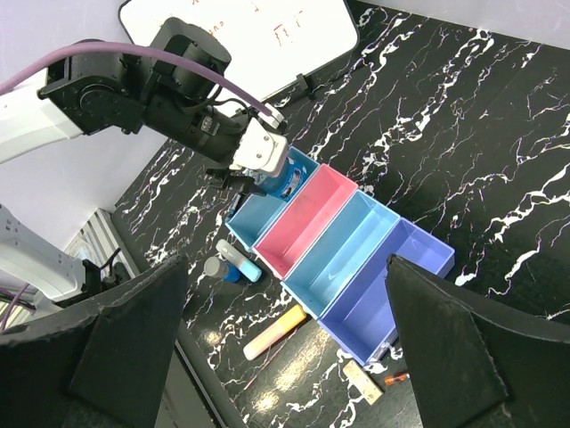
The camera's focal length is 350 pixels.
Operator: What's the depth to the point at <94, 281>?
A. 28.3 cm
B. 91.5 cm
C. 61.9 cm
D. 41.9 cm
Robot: C.
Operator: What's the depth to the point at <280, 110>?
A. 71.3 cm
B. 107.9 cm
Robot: A.
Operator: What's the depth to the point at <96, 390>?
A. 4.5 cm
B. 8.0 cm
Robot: B.
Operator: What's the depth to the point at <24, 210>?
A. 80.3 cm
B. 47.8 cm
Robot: A.
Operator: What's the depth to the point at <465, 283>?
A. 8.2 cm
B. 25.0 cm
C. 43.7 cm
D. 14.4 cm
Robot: C.
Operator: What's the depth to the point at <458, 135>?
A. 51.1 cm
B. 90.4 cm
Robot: A.
